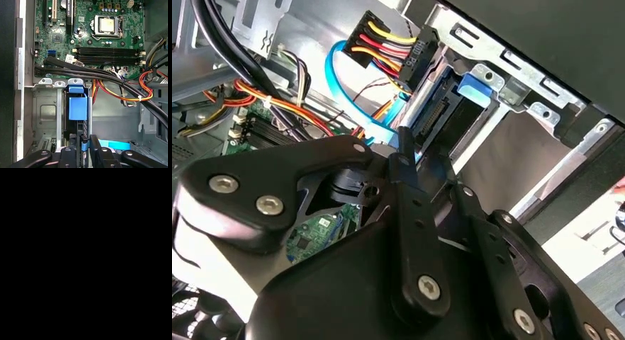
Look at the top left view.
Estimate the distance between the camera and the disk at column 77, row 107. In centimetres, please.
15.9

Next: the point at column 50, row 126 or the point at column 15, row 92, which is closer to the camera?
point at column 15, row 92

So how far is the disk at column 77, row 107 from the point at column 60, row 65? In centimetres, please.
10.0

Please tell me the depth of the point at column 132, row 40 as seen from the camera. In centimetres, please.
32.3

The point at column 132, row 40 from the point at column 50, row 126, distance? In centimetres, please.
26.8

